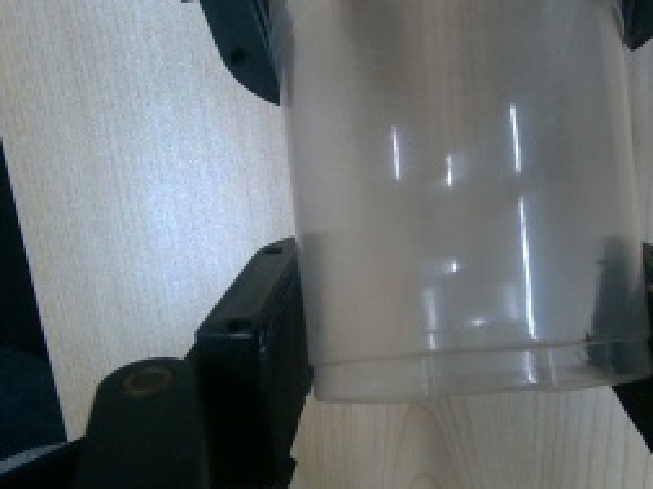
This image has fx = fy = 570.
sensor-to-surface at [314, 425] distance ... 21.0 cm
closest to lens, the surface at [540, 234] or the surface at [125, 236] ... The surface at [540, 234]
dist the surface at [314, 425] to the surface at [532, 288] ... 15.6 cm
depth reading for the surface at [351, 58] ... 7.8 cm
